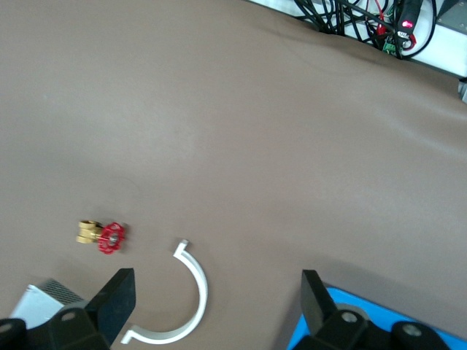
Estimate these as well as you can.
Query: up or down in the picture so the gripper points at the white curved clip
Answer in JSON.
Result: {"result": "down"}
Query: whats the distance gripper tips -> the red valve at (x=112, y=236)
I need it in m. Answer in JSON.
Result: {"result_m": 0.346}
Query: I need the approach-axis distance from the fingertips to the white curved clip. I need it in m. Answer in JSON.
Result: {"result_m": 0.285}
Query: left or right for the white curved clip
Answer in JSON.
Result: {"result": "left"}
